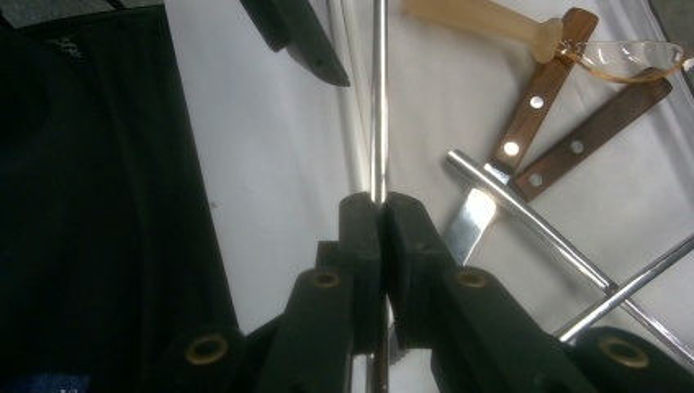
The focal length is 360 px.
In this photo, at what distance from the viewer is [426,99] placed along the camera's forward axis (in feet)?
0.590

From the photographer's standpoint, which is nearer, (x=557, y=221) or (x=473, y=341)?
(x=473, y=341)

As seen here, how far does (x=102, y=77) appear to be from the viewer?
0.246 m

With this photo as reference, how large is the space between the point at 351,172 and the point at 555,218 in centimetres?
10.0

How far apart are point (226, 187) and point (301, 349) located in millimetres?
131

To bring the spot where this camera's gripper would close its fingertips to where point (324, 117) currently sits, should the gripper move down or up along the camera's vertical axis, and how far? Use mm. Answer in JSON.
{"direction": "up", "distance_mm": 46}

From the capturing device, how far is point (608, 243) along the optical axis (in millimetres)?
168

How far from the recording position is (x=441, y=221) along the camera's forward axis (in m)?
0.168

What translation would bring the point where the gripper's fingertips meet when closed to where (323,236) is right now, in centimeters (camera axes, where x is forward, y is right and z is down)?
(5.2, -2.0, 1.2)

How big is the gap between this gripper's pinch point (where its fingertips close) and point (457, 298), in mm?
52

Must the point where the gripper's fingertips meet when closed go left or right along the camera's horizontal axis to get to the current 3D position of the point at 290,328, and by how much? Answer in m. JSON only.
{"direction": "left", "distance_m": 0.018}

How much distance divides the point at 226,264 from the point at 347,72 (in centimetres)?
11.1

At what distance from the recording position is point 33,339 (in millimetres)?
173

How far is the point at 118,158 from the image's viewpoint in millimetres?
220

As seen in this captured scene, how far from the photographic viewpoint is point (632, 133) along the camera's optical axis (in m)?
0.178

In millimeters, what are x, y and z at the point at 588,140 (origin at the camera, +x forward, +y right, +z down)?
(166, 114, -27)

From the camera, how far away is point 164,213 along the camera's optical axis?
0.215m

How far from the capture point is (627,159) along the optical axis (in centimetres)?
17.6

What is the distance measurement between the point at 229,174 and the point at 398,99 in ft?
0.299

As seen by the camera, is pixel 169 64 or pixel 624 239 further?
pixel 169 64

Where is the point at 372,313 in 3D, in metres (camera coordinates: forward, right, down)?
(0.075, 0.005, 0.025)

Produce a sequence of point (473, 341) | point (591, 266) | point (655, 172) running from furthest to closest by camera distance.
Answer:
point (655, 172), point (591, 266), point (473, 341)

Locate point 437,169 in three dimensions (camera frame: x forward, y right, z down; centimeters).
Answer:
(17.3, 4.4, -1.3)

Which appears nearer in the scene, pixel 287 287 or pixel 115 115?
pixel 287 287

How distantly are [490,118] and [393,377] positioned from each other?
13.1 cm

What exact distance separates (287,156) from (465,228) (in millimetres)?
90

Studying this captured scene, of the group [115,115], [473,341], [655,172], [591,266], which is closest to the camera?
[473,341]
